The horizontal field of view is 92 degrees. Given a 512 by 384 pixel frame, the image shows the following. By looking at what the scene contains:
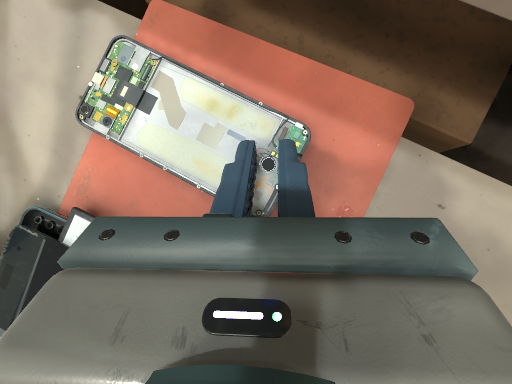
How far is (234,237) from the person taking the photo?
0.07 meters

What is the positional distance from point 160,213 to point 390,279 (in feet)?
0.52

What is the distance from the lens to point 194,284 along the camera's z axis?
60mm

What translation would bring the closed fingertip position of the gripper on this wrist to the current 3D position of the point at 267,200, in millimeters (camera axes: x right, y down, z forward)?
(1, 31, 9)

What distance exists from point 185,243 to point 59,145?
0.607ft

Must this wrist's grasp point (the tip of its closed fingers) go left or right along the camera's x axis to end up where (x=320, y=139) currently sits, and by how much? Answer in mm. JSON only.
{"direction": "right", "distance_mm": 38}

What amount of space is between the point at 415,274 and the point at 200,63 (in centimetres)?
18.3

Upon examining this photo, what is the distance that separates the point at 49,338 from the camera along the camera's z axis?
52mm

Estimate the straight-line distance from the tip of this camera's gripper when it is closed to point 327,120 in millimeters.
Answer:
50

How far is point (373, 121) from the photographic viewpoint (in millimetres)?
169

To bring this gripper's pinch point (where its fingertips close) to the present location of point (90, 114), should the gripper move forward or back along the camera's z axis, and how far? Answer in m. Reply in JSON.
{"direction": "forward", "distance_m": 0.019}

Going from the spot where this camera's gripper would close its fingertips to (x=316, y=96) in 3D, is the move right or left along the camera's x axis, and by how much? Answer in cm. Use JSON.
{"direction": "right", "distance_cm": 3.5}

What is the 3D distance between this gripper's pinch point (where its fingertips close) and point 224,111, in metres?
0.04

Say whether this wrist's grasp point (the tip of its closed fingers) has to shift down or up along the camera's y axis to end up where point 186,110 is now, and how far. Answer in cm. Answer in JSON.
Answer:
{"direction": "up", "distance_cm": 3.3}

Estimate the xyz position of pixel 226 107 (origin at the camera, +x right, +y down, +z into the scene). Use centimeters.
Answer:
(-2.1, -6.0, 17.5)

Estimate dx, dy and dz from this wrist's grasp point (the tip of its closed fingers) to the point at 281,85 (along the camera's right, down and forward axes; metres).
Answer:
(0.011, -0.050, 0.013)

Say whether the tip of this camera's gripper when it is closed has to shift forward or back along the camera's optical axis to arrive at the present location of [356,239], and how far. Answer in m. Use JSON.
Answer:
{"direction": "back", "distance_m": 0.092}

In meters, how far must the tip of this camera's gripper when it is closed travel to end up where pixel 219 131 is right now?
0.04

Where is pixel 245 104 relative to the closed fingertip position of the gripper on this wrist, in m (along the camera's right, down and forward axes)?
(-0.015, -0.036, 0.012)

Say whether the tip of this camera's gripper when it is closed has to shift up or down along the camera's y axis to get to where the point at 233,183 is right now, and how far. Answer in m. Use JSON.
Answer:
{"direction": "down", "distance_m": 0.021}
